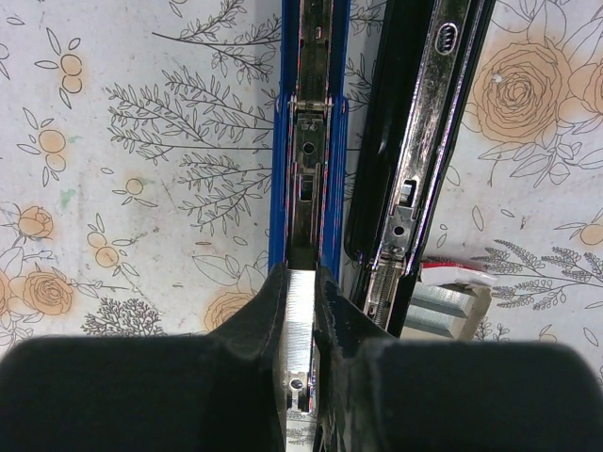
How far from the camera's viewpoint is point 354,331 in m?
0.082

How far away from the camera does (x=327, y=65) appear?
0.438 ft

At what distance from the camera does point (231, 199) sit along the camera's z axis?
0.177m

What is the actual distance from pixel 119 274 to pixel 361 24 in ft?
0.549

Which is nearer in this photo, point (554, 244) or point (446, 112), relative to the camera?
point (446, 112)

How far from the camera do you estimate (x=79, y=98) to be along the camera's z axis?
166 millimetres

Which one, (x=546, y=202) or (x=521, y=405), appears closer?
(x=521, y=405)

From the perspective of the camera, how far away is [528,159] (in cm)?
16.5

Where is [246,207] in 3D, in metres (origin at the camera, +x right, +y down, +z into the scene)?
(-0.028, -0.011, 0.178)

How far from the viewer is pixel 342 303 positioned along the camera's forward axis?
10.2cm

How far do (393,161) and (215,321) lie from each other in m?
0.125

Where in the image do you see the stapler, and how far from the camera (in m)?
(310,141), 0.139 m

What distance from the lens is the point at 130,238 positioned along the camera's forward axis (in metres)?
0.186

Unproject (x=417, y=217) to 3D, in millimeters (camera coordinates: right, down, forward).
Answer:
(45, -5, 146)

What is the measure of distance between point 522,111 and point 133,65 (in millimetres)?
171

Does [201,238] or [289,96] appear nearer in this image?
[289,96]

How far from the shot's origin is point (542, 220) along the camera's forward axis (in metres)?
0.173

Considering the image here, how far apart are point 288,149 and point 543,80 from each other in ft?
0.371
